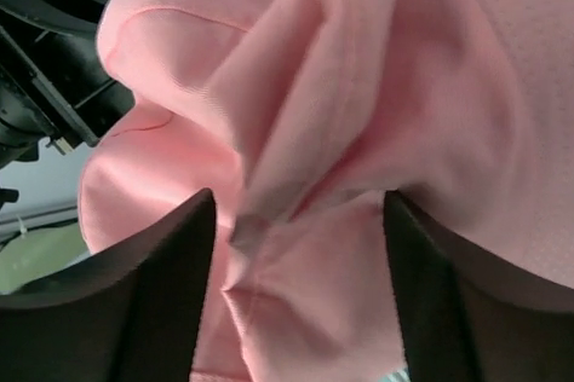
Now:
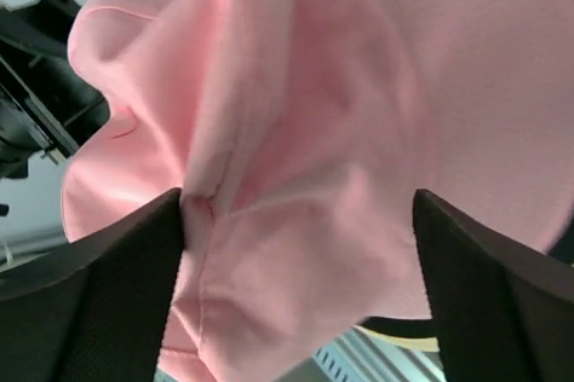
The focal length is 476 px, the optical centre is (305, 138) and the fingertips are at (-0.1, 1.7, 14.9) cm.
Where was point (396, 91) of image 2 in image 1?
[493, 89]
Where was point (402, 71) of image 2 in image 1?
[502, 70]
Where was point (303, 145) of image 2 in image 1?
[378, 154]
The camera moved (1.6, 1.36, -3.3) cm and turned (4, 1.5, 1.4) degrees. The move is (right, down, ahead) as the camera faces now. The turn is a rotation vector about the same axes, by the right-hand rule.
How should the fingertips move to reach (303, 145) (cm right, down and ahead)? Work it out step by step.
Match in image 1: (378, 154)
Lens distortion: small
Corrected for the turn = (378, 154) rotated by (-4, -1.5, -1.4) degrees = (366, 186)
Shift in x = 366 - 303 = 63 px
Pixels from centre = 366 - 305 = 61 px
Depth = (focal length * move right - pixels from centre * move ahead) / shift = (476 * 1.6 - 61 * (-3.3)) / 63 = (761.6 - (-201.3)) / 63 = 962.9 / 63 = 15.3 cm
Right of the camera = (x - centre x) * depth / focal length = (303 - 305) * 15.3 / 476 = -0.1 cm
Down from the camera = (y - centre y) * depth / focal length = (145 - 138) * 15.3 / 476 = 0.2 cm
From the fingertips = (right, down, depth) - fingertips = (-0.1, 0.2, 15.3) - (-0.1, 1.7, 14.9) = (0.0, -1.5, 0.4) cm
Between the fingers? maybe
